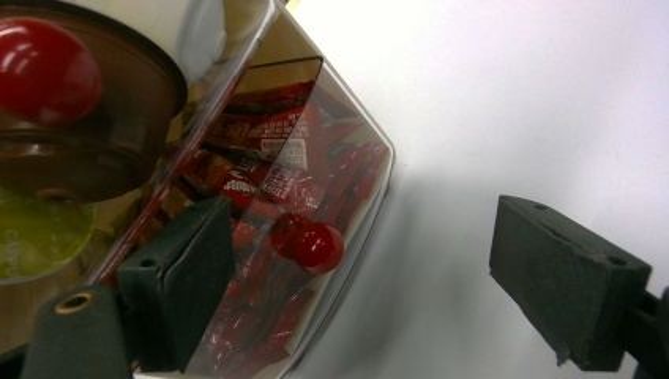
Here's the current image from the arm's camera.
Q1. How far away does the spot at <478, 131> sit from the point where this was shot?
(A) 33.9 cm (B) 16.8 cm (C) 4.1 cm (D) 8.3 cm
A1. B

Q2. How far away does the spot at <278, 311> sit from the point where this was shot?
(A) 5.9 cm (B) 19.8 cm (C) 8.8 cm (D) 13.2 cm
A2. D

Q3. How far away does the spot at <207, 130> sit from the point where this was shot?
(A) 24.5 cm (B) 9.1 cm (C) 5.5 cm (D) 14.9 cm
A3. B

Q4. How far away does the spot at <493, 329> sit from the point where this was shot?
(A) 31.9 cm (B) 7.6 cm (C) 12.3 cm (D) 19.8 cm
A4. C

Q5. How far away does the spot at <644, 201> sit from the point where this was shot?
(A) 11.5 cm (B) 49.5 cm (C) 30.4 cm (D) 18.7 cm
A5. A

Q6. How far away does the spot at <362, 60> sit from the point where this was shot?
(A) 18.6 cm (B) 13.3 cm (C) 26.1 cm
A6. C

